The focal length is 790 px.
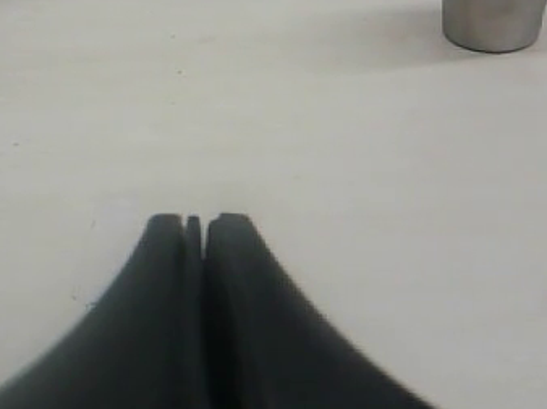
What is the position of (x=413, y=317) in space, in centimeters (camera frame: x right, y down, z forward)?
(6.0, 4.8, 36.1)

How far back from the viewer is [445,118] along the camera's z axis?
47.4 cm

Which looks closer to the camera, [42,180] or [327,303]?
[327,303]

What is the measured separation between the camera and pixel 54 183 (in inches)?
17.66

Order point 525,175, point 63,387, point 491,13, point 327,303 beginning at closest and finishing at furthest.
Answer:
point 63,387
point 327,303
point 525,175
point 491,13

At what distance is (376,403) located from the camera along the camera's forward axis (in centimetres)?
7.1

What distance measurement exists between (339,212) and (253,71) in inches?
6.13

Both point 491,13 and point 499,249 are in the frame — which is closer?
point 499,249

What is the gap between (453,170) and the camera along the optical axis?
436mm

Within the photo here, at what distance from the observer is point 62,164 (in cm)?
46.3

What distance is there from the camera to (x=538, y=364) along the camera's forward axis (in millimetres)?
339

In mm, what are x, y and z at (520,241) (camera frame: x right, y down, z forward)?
(115, 16, 393)

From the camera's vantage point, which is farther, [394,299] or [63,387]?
[394,299]

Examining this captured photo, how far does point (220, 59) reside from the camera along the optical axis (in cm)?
54.8

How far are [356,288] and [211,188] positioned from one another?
0.10 meters

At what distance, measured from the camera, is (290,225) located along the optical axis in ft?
1.34

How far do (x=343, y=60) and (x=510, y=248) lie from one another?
0.644 feet

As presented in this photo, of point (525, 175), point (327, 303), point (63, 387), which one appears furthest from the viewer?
point (525, 175)

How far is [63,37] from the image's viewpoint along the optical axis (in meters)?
0.59

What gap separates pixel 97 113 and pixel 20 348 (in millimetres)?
189

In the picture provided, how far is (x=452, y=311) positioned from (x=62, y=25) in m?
0.39

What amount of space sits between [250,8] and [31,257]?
290mm

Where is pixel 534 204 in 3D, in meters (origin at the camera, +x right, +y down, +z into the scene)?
(0.129, -0.001, 0.412)
